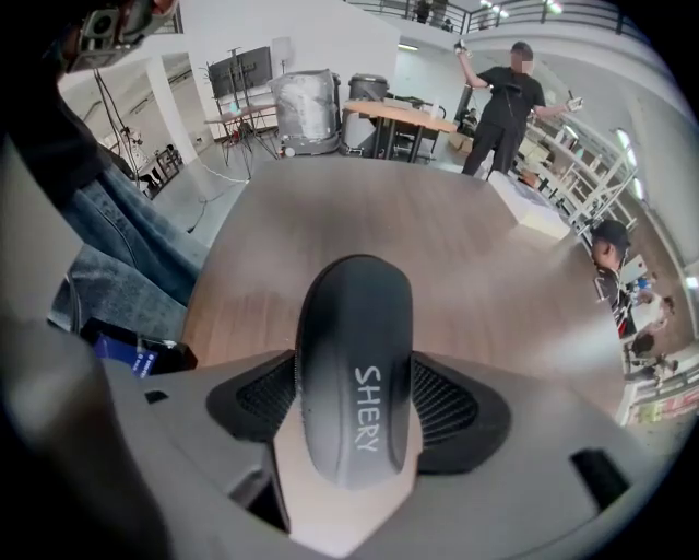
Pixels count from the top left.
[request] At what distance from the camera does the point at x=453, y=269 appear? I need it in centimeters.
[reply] 21.5 centimetres.
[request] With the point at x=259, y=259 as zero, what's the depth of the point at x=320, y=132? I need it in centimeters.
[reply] 142.3 centimetres.
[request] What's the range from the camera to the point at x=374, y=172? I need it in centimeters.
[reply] 31.4 centimetres.
